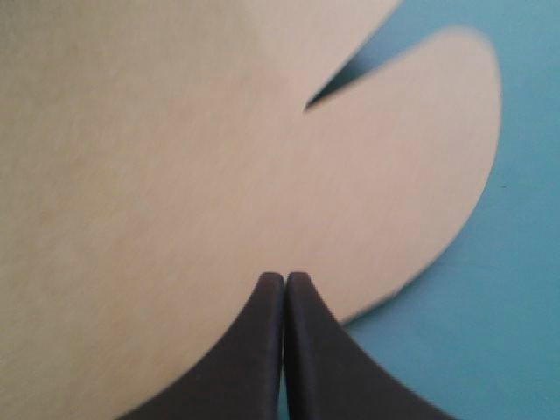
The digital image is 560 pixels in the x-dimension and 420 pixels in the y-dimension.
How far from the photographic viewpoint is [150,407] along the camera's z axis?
0.061 metres

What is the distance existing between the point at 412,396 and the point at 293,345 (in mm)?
30

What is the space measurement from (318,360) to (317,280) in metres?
0.148

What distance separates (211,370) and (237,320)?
0.019m

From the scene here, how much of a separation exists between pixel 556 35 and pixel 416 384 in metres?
0.243

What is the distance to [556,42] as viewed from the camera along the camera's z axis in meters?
0.287

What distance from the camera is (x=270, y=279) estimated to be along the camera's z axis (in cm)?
11.2

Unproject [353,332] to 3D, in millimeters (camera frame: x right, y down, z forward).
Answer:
(38, 72, 219)

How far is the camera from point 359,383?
2.74 inches

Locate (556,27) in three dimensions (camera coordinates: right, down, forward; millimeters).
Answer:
(187, -109, 292)

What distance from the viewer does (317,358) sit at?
78 mm

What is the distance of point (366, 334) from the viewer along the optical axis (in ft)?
0.716

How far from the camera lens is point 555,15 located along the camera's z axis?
0.974 feet

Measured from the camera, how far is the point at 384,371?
0.246 ft

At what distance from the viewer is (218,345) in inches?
3.22

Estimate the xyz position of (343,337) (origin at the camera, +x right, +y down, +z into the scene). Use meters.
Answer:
(0.013, 0.029, 0.086)

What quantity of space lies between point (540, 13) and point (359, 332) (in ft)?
0.821
